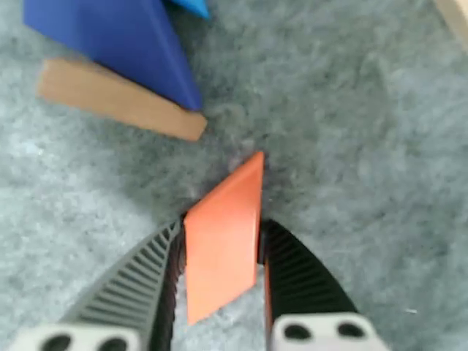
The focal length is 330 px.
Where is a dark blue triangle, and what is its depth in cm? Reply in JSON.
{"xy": [127, 36], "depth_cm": 8.1}
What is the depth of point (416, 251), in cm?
12.6
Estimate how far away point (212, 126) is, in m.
0.10
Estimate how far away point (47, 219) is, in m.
0.12
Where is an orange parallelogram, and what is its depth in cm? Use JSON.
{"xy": [221, 224], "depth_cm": 10.8}
